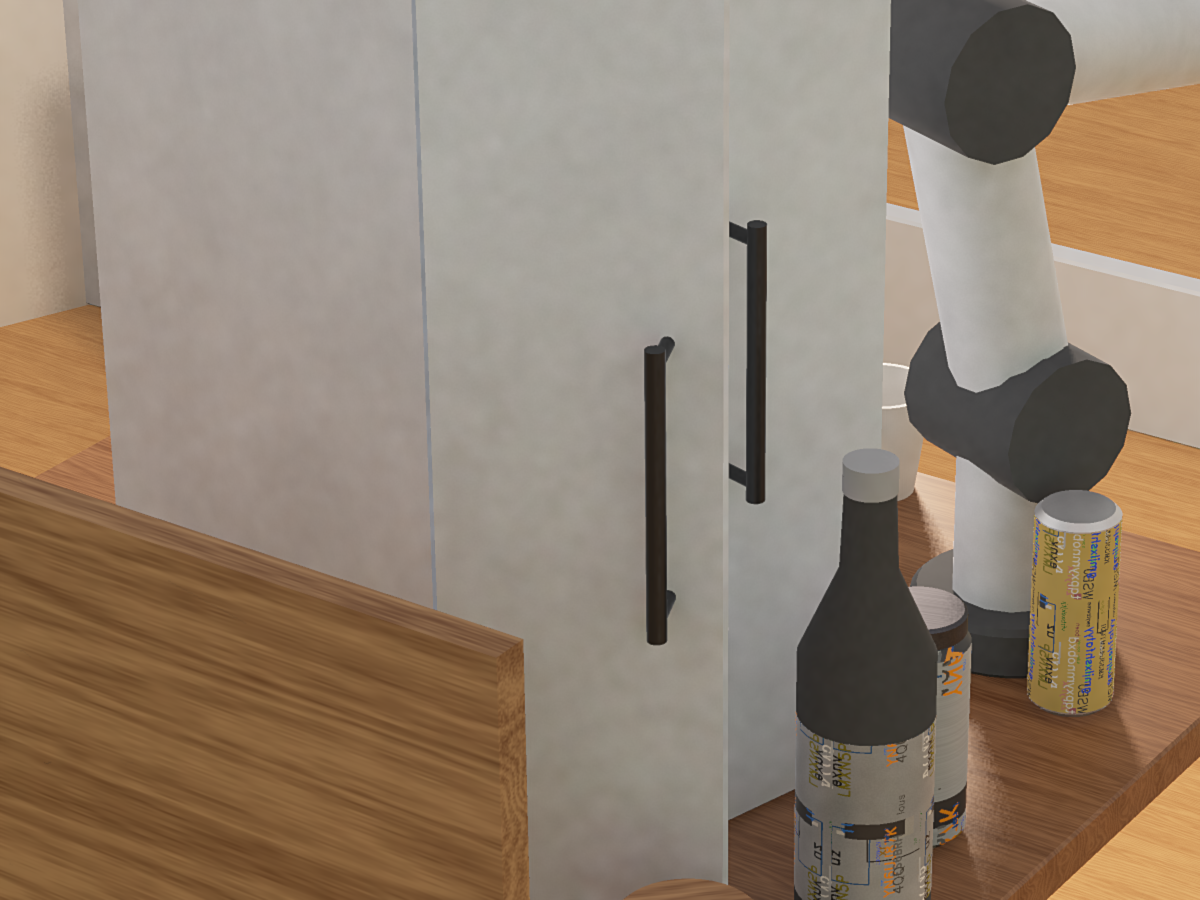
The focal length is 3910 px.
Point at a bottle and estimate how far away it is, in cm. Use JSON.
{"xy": [865, 712], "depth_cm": 207.5}
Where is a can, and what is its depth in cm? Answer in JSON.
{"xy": [1074, 602], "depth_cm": 236.6}
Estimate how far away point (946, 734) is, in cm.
223.4
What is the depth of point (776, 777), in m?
2.314
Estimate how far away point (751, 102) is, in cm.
211.0
